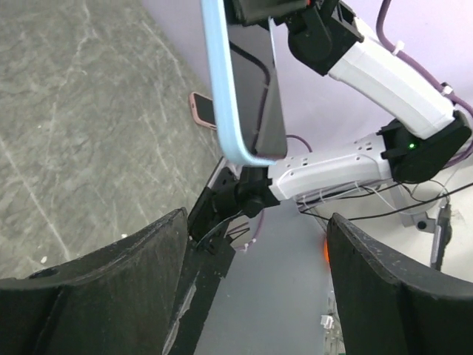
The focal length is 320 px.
<question>How far ahead along the tool axis is the dark phone located at (x=254, y=89) from the TCP? (in cm) No need to be exact. Use a full sentence.</question>
<answer>Along where the gripper points, the separation between its tips and the dark phone located at (x=254, y=89) is 6 centimetres.</answer>
